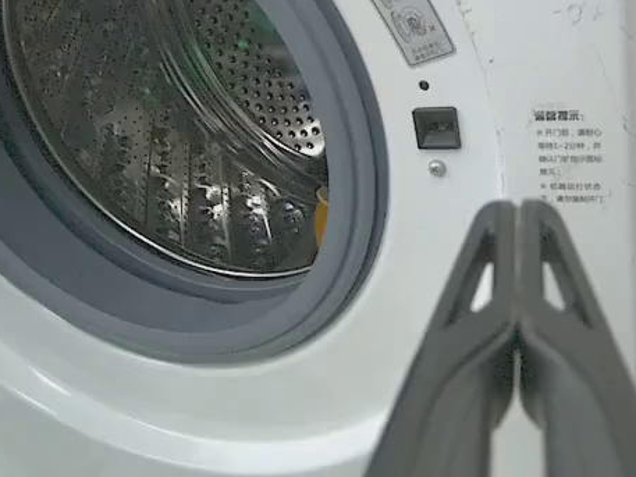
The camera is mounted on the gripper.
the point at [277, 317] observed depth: 44.8 cm
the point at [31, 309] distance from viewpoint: 56.0 cm
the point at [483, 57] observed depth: 28.2 cm
